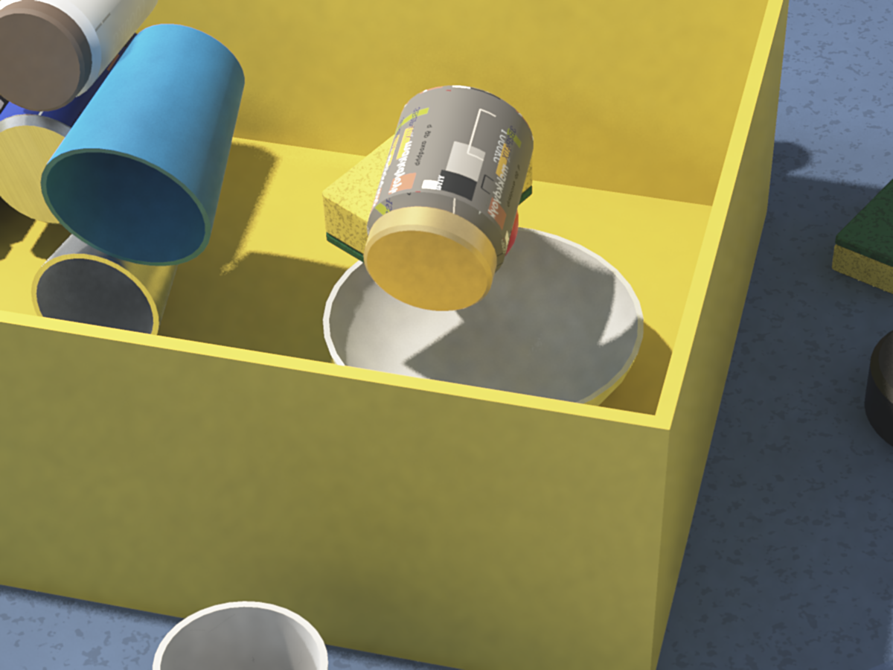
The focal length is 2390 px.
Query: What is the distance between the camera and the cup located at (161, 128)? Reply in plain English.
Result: Its depth is about 47 in.
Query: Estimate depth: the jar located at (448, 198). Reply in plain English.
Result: The depth is 44 in.
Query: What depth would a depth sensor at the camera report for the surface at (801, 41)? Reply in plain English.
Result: I'd estimate 61 in.
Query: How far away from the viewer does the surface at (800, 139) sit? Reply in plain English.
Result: Roughly 58 in.
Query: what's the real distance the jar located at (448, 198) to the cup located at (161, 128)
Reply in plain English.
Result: It's about 7 in.
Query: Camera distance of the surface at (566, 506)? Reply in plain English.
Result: 41 in.
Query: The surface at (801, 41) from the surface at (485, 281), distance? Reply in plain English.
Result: 20 in or so.
